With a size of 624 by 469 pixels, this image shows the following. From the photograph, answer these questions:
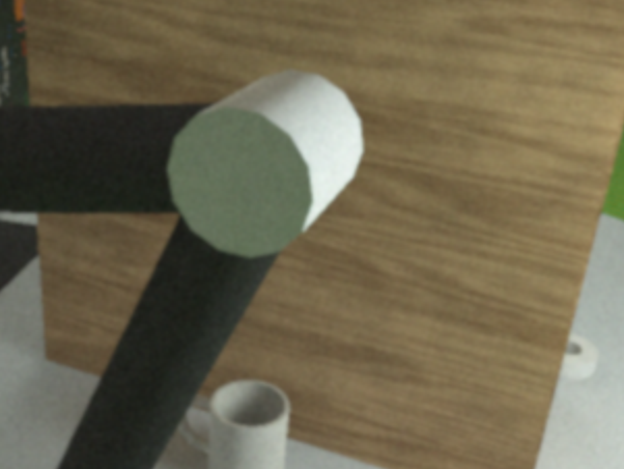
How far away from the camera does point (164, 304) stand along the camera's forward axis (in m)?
0.395

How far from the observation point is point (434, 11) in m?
0.580

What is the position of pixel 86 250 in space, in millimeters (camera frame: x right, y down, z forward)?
(-212, 14, 777)

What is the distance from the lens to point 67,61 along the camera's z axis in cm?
70.5

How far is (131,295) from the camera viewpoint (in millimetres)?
778

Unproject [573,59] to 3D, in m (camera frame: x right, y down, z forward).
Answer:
(0.176, -0.118, 0.559)

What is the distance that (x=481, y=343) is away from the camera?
665 millimetres

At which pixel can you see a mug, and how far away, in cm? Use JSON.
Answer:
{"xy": [243, 449], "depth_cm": 67.1}

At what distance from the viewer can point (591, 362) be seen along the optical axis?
906 millimetres

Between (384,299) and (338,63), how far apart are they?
19.6cm

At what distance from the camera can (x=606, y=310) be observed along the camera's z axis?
1.055 meters

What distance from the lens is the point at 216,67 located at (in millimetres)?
657
